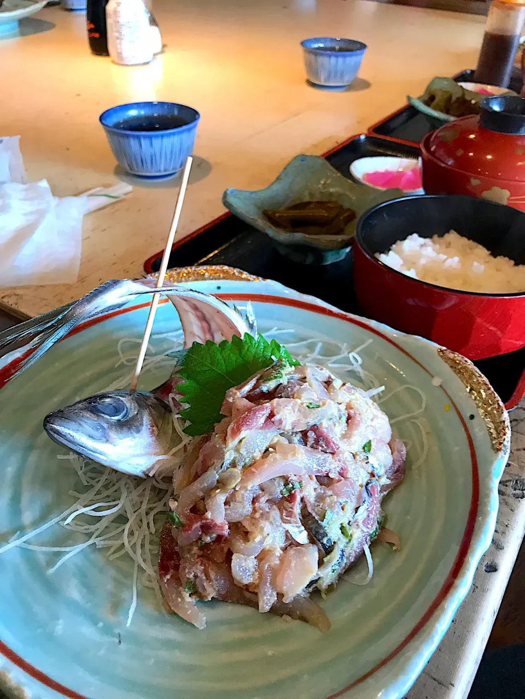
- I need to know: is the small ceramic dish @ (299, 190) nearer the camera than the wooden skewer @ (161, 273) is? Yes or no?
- no
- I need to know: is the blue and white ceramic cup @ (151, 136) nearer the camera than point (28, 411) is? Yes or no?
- no
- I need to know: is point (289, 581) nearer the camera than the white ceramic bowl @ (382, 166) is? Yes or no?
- yes
